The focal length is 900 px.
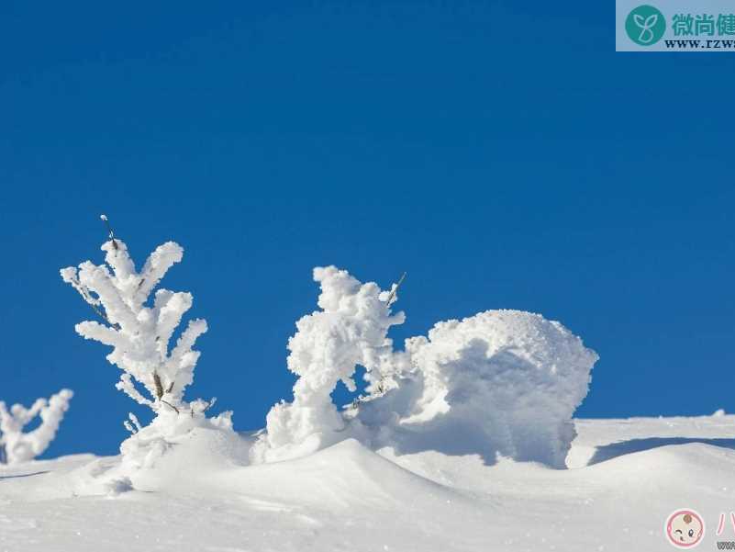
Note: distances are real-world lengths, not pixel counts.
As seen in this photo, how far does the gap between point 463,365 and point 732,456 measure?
3459mm

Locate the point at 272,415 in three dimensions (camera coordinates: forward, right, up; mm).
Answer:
(11786, -1252, -1830)

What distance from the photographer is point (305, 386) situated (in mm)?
11566

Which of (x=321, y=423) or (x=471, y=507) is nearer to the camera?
(x=471, y=507)

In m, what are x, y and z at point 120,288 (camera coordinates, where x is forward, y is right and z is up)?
(12.38, -3.41, -0.18)

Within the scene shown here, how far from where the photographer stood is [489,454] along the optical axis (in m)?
11.5

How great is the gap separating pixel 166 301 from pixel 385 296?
121 inches

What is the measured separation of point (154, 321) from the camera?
487 inches

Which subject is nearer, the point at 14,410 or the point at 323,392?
the point at 323,392

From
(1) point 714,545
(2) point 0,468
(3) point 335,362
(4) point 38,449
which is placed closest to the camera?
(1) point 714,545

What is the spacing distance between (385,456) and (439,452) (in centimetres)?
68

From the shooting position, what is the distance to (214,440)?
11742 mm

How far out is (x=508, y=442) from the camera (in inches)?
462

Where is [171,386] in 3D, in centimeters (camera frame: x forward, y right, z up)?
(1258, -275, -155)

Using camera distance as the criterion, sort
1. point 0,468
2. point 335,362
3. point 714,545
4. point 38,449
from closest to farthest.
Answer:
point 714,545, point 335,362, point 0,468, point 38,449

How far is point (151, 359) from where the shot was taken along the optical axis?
1223cm

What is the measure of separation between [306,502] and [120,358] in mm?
3844

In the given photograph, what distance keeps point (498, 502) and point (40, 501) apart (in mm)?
5246

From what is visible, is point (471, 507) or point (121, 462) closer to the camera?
point (471, 507)

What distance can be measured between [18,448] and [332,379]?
61.5ft

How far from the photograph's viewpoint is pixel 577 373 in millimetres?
12243

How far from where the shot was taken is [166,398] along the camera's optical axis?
12.5 metres

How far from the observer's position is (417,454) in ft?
37.5
